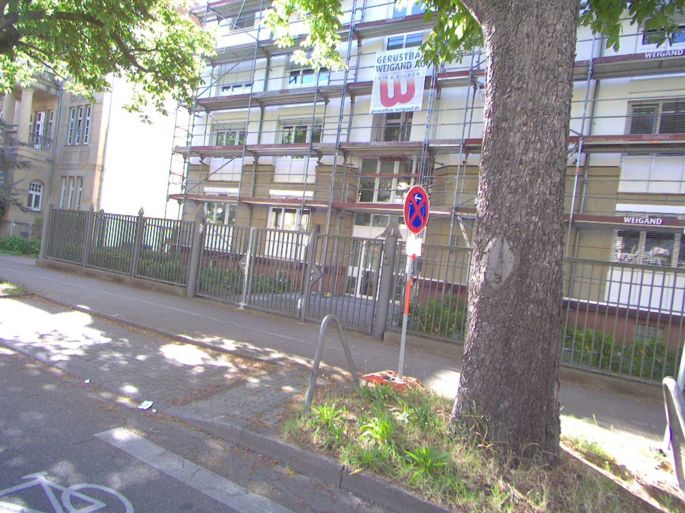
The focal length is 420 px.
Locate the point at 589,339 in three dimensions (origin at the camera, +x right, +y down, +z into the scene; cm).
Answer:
(420, 137, 728)

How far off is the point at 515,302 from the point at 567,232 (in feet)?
2.04

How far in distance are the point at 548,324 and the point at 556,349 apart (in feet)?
0.77

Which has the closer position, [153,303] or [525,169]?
[525,169]

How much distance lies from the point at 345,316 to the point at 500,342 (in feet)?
24.8

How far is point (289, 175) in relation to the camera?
17.2m

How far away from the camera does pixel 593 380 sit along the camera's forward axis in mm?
6669

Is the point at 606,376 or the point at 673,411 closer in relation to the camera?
the point at 673,411

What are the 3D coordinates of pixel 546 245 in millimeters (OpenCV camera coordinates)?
(1530, -81, 3214)

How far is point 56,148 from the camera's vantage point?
2529 centimetres

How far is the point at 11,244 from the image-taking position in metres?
19.0

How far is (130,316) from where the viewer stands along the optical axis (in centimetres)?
782

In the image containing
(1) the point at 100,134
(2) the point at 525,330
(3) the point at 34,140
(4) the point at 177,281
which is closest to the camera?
(2) the point at 525,330

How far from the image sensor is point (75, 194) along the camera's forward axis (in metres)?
24.1

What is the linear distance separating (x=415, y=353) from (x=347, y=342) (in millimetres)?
1264

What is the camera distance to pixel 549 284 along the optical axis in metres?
3.21

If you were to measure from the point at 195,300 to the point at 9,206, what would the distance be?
1996cm

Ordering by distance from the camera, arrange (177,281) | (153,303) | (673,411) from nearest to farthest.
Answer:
(673,411)
(153,303)
(177,281)

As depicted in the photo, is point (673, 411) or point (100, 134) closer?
point (673, 411)

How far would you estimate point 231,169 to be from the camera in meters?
18.8

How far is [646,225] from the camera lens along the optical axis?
1064cm

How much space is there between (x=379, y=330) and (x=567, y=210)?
5478mm

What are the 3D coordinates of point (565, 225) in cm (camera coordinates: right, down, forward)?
(169, -22, 326)
